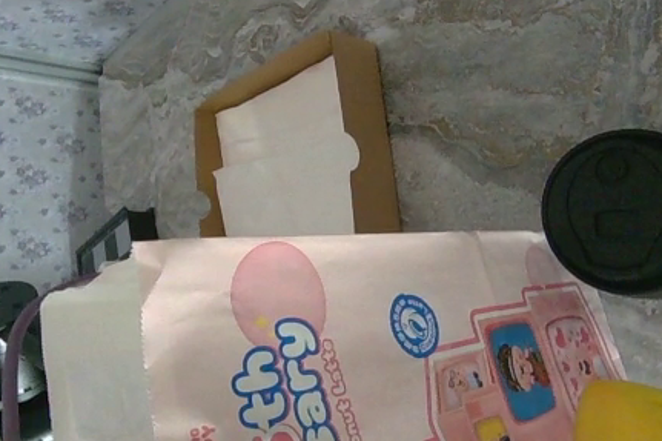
Q: If each half of the frame held a separate inventory, which half's inventory, right or left, would be missing the takeout coffee?
A: left
Q: Which vertical edge of the frame is the closest one to the takeout coffee, left or right?
A: right
